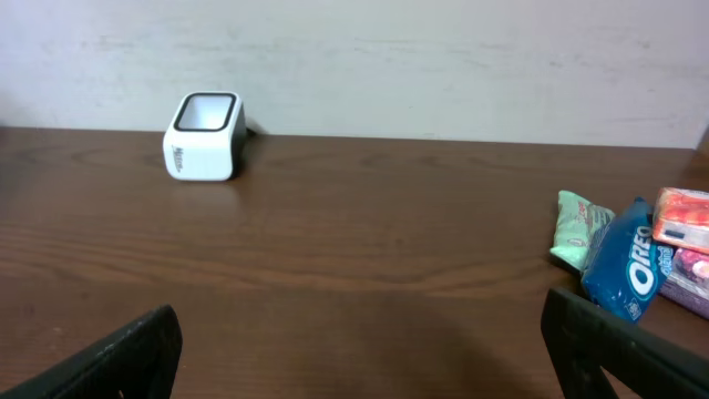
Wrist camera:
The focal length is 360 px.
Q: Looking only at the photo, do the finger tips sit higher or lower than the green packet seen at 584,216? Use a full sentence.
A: In the photo, the finger tips appear lower than the green packet seen at 584,216.
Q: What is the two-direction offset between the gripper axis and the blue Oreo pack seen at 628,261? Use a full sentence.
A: The gripper should go 230 millimetres to the right and 100 millimetres down.
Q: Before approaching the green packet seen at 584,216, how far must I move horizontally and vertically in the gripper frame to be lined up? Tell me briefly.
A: It's 240 millimetres to the right and 100 millimetres down.
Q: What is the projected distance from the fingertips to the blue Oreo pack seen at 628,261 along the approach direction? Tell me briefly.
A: That'd be 178 millimetres.
